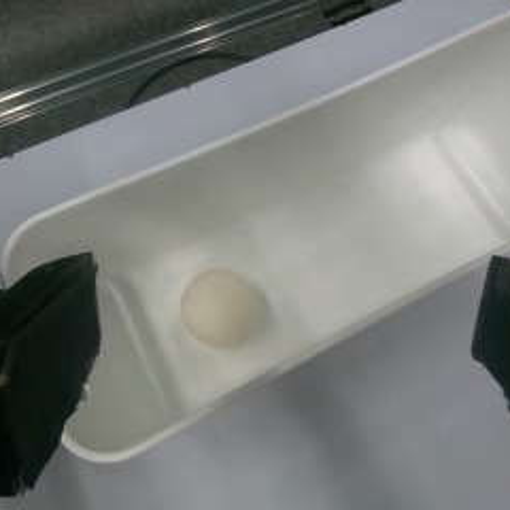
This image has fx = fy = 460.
the white ball est. width ... 0.045 m
nearer of the white ball and the white bin ... the white ball
